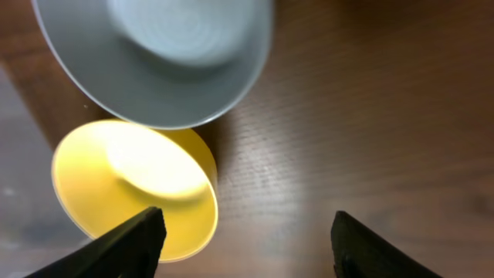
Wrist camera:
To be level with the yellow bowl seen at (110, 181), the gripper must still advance one hundred six millimetres.
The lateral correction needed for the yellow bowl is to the left.
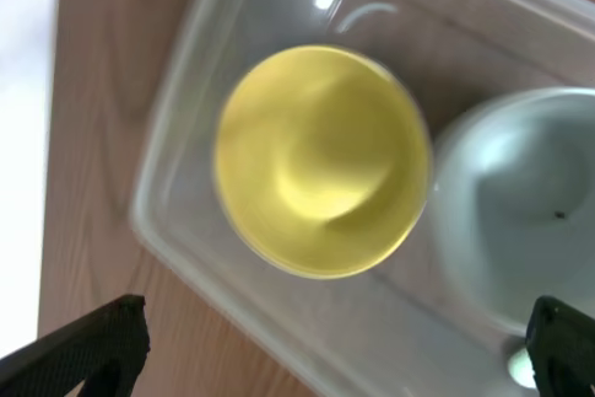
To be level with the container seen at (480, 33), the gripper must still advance one hundred sixty-six millimetres.
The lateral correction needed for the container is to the right.
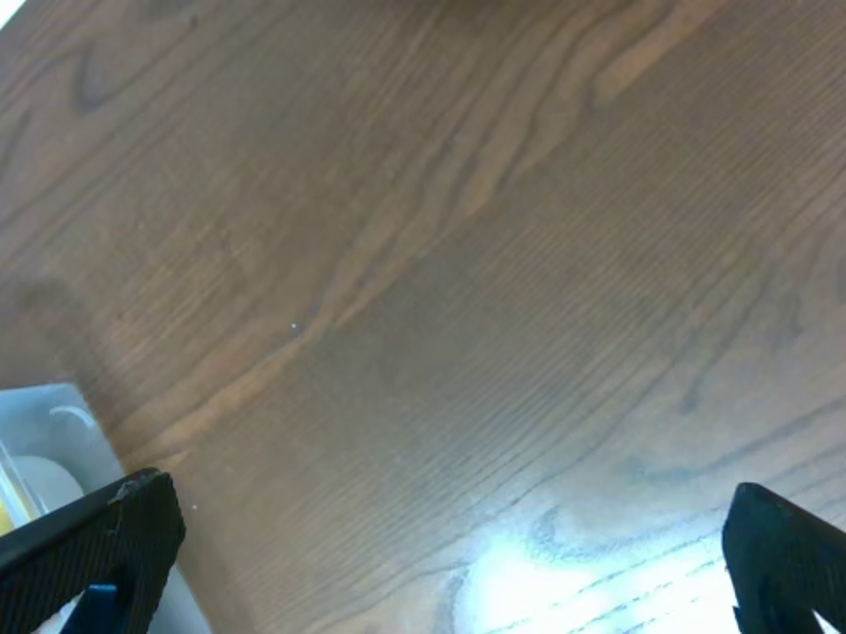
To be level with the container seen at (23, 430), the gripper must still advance two hundred forty-five millimetres.
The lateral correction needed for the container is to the left.
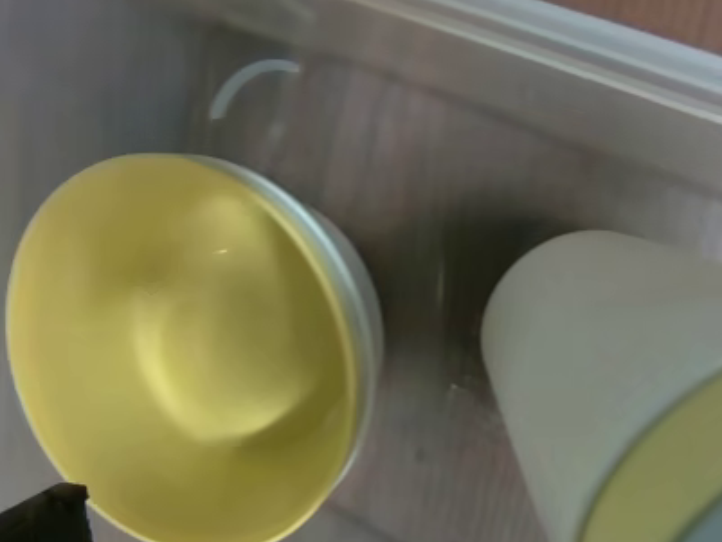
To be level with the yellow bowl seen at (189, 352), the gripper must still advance one hundred twenty-three millimetres.
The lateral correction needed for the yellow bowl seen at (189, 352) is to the left.
